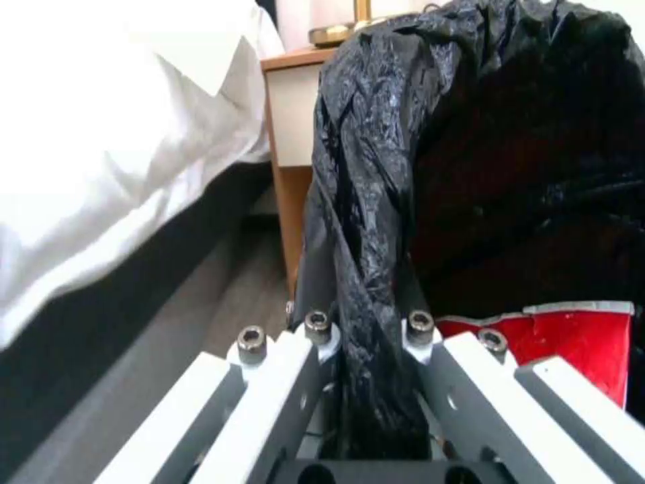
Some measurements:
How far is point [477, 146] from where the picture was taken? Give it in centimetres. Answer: 16.4
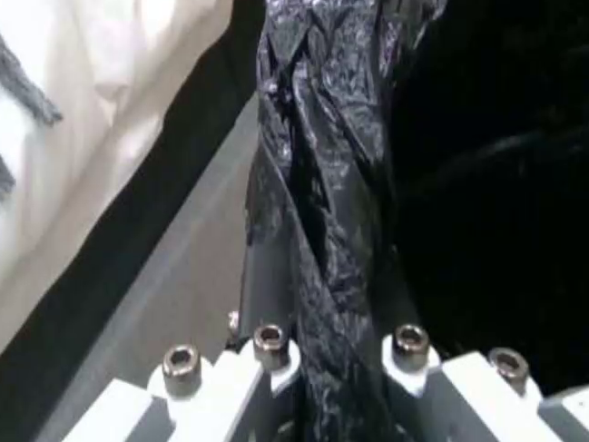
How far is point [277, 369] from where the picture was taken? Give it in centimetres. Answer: 9.8
